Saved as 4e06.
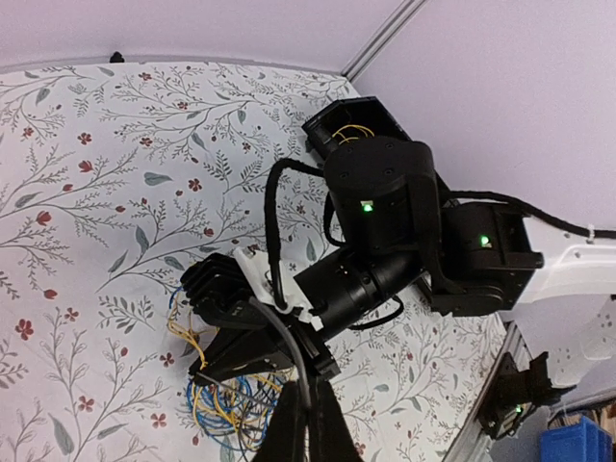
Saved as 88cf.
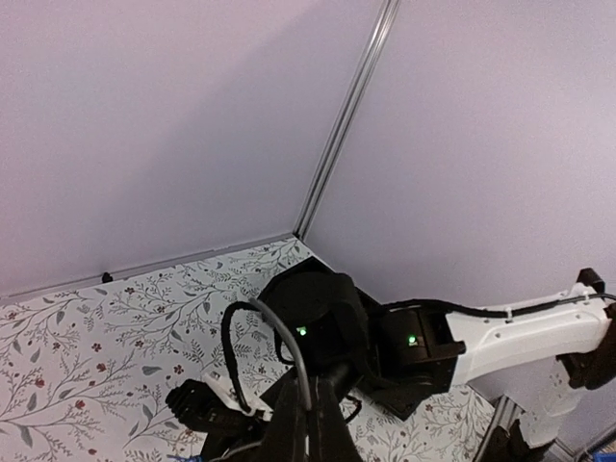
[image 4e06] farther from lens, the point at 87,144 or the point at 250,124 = point at 250,124
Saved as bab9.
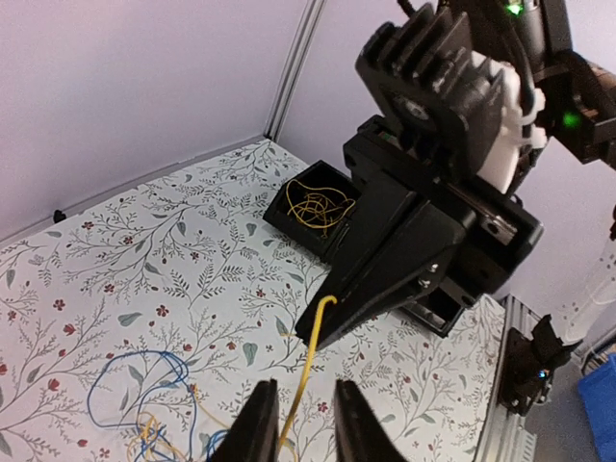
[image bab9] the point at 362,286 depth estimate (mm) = 133
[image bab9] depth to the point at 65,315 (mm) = 326
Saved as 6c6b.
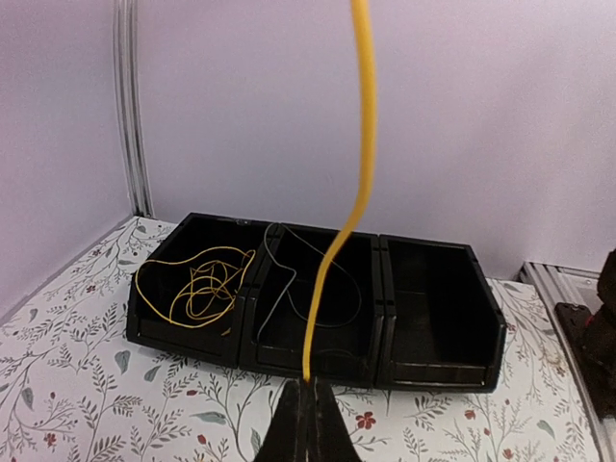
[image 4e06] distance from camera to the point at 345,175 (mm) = 196
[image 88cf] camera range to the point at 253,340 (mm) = 576
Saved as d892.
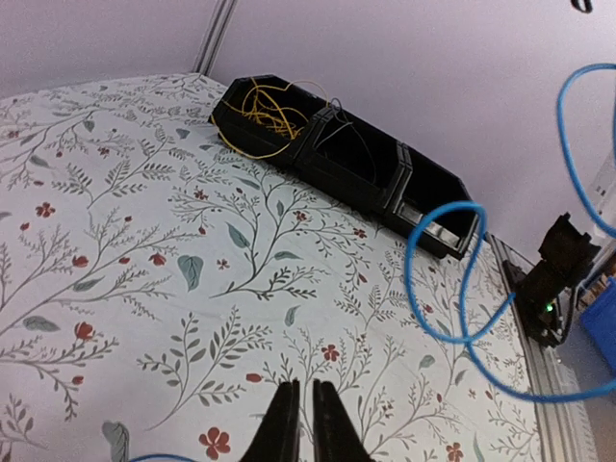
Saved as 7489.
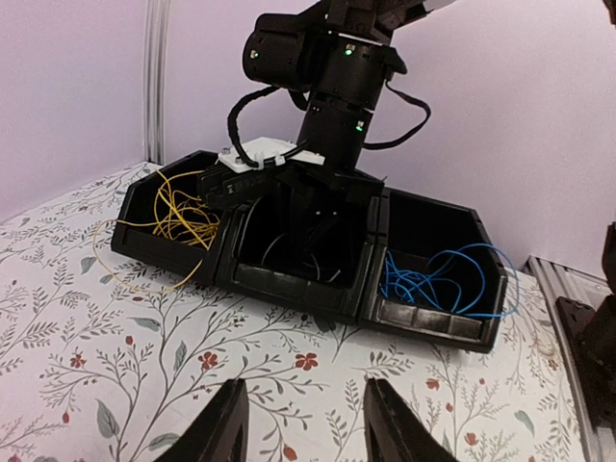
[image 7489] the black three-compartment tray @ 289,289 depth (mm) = 263
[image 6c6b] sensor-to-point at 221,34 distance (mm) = 434
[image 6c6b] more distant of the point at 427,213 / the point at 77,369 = point at 427,213
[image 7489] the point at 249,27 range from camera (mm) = 464
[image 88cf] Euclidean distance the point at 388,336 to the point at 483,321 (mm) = 91
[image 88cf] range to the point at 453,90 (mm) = 637
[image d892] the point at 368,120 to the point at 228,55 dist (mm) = 346
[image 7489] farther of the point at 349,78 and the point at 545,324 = point at 545,324
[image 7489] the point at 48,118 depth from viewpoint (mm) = 384
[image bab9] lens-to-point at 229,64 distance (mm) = 576
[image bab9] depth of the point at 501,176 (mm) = 139
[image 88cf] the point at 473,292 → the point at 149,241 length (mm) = 719
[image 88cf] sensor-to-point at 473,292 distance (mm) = 678
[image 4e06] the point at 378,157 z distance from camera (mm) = 199
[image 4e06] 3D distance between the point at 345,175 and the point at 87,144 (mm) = 289
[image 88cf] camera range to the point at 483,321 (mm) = 264
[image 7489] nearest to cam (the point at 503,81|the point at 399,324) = point at 399,324
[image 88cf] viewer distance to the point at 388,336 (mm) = 275
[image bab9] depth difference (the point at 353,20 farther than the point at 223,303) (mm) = 192
